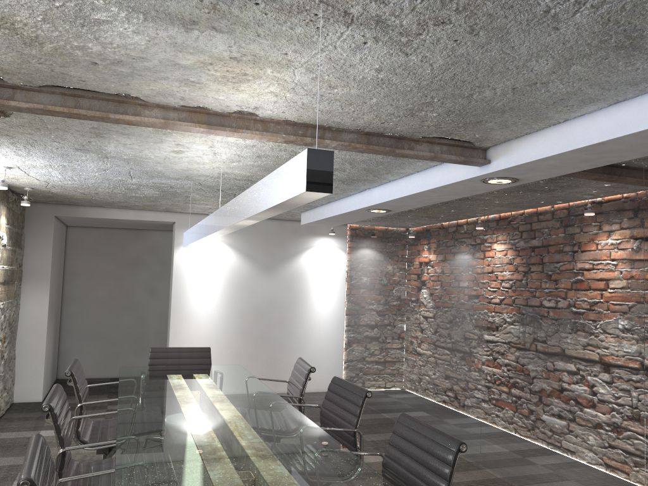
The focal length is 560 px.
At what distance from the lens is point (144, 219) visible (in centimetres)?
648

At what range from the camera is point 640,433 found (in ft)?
10.1

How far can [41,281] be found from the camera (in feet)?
20.0

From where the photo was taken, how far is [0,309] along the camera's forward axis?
16.6ft

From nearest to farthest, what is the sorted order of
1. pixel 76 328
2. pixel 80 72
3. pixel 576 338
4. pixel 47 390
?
pixel 80 72 < pixel 576 338 < pixel 47 390 < pixel 76 328

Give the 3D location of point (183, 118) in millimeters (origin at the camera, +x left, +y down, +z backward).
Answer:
(631, -557, -2515)

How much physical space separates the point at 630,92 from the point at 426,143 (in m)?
1.02

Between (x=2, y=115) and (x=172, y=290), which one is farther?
(x=172, y=290)

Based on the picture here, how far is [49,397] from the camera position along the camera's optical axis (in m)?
2.52

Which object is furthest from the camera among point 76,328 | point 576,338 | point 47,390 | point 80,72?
point 76,328

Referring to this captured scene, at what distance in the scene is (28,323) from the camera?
19.8ft

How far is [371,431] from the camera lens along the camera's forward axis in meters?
5.31

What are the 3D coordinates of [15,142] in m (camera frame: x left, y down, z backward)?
(1.82, -0.59, -3.30)

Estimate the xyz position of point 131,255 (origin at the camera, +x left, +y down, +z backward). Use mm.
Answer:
(2638, 169, -7707)

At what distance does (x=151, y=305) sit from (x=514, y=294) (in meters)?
5.26

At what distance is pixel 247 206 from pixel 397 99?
76cm

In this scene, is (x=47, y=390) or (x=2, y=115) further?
(x=47, y=390)

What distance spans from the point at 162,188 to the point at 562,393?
350 centimetres

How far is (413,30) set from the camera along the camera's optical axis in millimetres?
1656

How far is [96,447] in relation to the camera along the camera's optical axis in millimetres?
3229

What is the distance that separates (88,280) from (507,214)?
221 inches

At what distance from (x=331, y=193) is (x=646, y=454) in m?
2.67

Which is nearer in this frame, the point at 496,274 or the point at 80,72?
the point at 80,72
